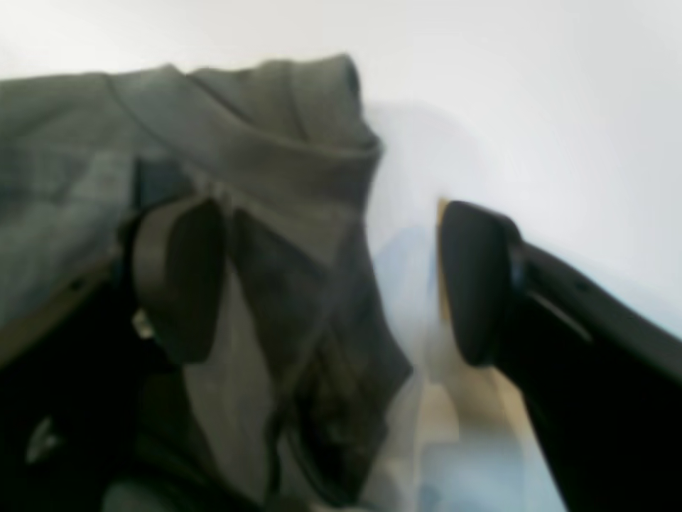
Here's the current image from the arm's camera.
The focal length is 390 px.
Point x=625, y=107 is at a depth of 13 cm.
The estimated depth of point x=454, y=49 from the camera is 14 cm.
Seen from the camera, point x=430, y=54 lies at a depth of 14 cm.
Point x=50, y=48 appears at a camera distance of 15 cm.
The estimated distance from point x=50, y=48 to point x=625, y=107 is 22 cm.
